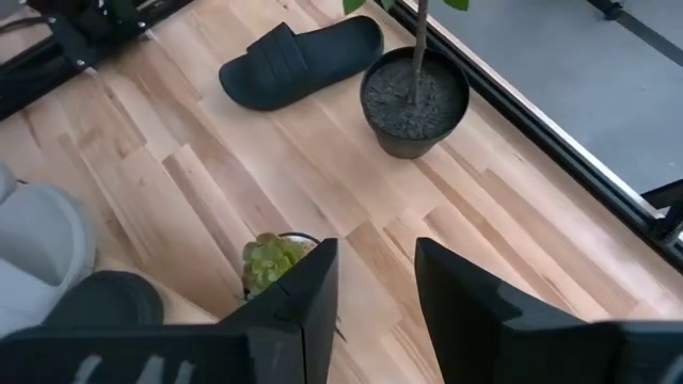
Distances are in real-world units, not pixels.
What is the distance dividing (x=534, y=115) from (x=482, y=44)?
140.5 cm

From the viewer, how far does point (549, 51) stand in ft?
5.387

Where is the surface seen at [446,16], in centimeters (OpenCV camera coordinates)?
(50.0, -88.9, 173.8)

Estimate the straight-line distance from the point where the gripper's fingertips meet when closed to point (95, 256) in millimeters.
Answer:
295

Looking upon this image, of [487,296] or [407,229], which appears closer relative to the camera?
[487,296]

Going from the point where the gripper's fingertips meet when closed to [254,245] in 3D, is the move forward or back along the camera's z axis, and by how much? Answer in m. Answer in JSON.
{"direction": "forward", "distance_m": 0.263}

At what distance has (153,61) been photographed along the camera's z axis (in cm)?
55.9

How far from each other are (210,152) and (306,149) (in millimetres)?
142

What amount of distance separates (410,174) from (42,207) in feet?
1.307

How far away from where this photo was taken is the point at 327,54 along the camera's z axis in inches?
19.78

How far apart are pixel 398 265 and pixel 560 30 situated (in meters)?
1.801

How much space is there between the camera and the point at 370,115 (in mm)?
405

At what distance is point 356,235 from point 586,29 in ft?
6.137

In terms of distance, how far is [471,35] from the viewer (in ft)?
5.564

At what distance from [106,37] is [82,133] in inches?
6.31

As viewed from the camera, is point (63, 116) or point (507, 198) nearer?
point (507, 198)

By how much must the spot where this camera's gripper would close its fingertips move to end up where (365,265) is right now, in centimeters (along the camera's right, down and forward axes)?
(1.3, 7.6, 33.9)

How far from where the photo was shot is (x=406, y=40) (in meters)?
0.549

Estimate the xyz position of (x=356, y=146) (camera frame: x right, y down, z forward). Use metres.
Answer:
(0.013, -0.066, 0.497)

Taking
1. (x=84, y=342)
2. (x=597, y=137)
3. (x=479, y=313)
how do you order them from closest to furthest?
(x=84, y=342), (x=479, y=313), (x=597, y=137)

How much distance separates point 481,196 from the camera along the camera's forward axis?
0.467 metres

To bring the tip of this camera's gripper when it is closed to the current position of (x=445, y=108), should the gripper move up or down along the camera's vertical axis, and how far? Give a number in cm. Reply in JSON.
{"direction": "up", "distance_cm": 11.9}

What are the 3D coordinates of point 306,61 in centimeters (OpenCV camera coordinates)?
(-5.8, -18.8, 49.4)

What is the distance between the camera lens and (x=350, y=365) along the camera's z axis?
1.352 ft

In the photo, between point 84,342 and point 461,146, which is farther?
point 461,146

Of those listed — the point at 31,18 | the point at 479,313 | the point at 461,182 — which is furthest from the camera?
the point at 31,18

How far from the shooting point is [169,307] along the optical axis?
0.300 metres
